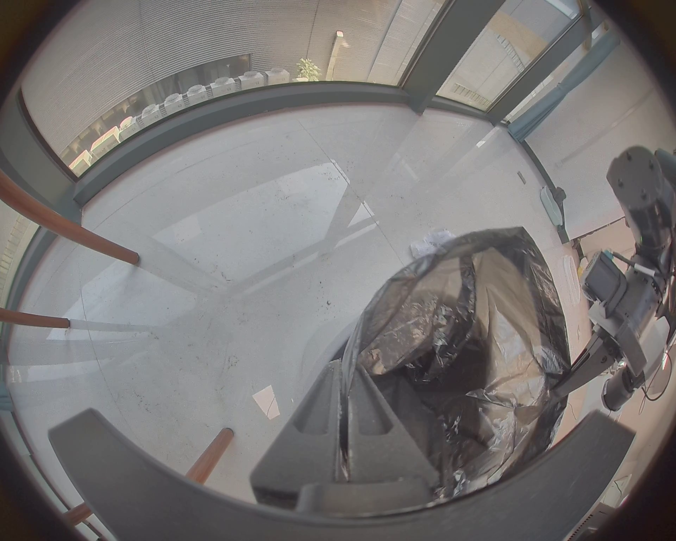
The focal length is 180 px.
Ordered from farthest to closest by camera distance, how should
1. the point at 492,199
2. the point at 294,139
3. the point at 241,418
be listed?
1. the point at 492,199
2. the point at 294,139
3. the point at 241,418

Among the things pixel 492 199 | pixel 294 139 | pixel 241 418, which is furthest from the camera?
pixel 492 199

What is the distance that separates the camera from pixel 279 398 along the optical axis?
1.002 feet

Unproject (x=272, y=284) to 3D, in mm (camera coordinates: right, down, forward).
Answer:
(-132, 27, 358)

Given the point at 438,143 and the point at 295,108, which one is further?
the point at 438,143

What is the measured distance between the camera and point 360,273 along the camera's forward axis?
0.411 m

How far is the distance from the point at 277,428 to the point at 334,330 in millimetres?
239

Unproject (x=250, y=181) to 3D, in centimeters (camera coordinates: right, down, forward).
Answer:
(-21.8, -22.2, 39.9)

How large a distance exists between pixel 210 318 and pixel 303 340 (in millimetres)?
192

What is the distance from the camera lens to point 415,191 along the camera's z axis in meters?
0.532

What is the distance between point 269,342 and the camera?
0.328 meters

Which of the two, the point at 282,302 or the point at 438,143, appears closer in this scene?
the point at 282,302

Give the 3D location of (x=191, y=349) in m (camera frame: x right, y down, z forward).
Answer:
(-0.290, 0.156, 0.283)

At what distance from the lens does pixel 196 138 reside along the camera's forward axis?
0.388 metres

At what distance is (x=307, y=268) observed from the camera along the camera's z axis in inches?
15.09

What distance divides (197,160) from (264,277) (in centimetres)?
39.2

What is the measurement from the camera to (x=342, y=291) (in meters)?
0.390

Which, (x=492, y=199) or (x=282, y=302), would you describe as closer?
(x=282, y=302)

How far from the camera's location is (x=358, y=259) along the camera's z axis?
0.419 meters

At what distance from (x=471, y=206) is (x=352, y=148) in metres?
0.508

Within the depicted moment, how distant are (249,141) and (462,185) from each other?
795mm

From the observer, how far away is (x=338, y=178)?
466 millimetres

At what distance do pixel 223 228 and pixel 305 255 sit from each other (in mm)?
195
